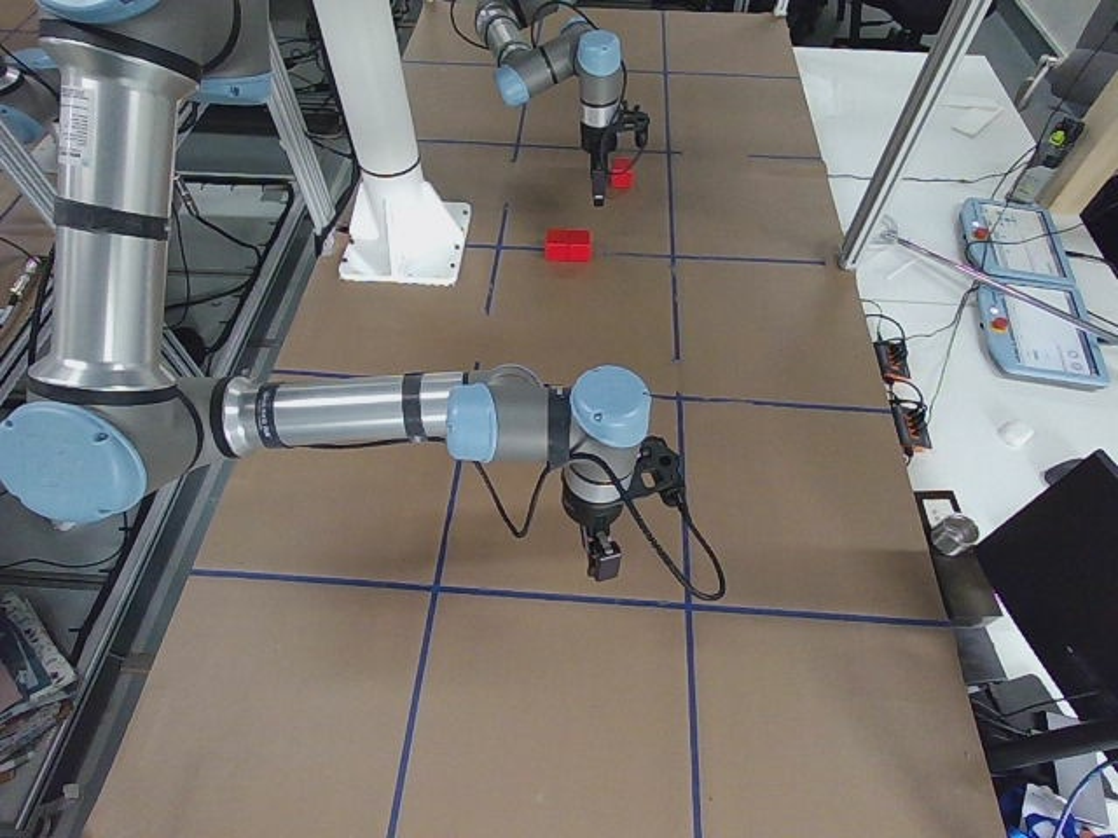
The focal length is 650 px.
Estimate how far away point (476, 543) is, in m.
1.071
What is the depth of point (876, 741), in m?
0.901
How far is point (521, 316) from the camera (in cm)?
136.2
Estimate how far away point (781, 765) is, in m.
0.885
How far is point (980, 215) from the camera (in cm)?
166.6
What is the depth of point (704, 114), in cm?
180.6
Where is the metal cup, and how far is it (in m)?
(954, 533), 1.093 m
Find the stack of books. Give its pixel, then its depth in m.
(37, 686), 1.523 m
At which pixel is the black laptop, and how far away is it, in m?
(1055, 566), 0.856 m
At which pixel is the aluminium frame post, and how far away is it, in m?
(959, 28), 1.018 m
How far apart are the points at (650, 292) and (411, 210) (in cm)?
53.7
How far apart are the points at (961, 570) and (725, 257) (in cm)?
78.7
